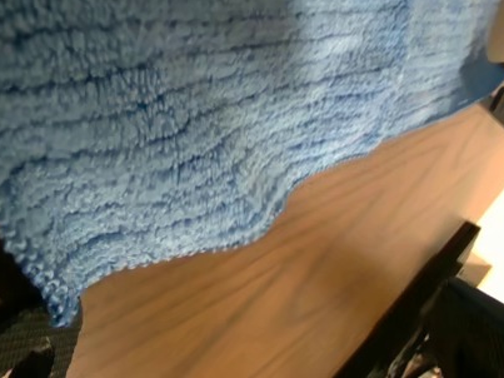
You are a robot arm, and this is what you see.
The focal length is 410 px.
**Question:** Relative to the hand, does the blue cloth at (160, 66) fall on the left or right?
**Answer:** left

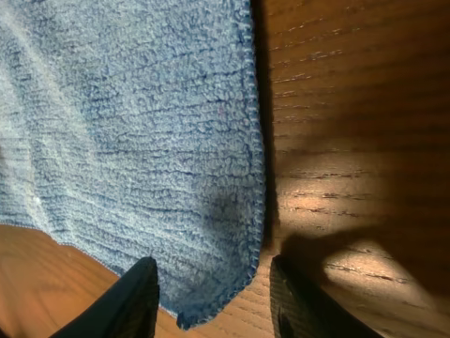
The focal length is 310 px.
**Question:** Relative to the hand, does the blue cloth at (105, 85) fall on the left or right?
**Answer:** left

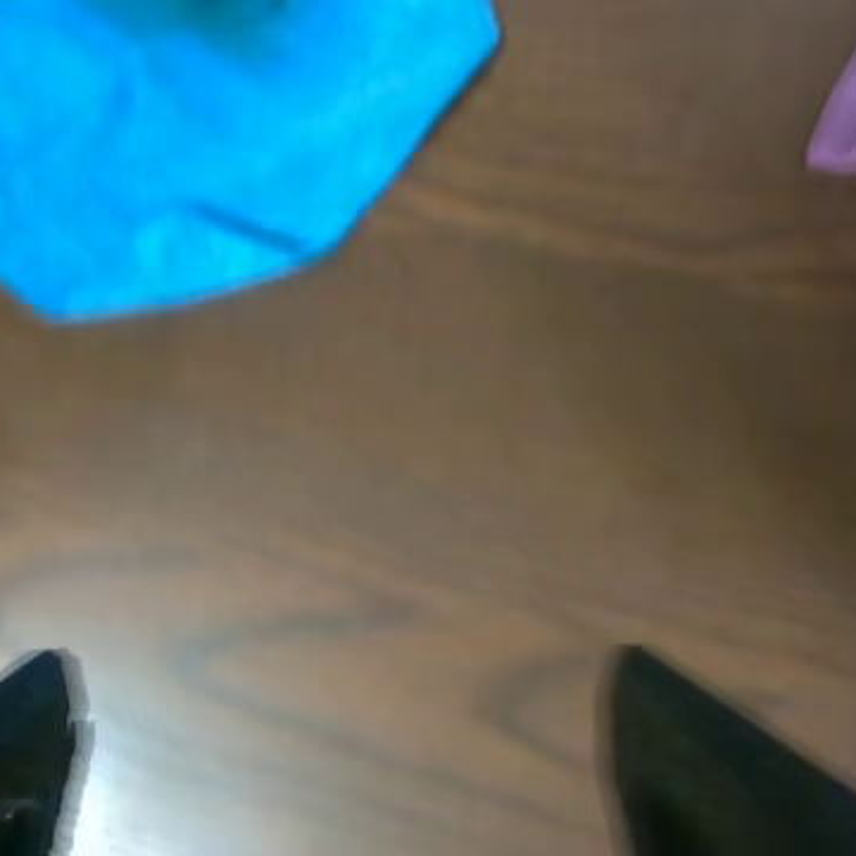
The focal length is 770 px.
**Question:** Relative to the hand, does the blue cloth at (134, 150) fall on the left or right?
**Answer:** left

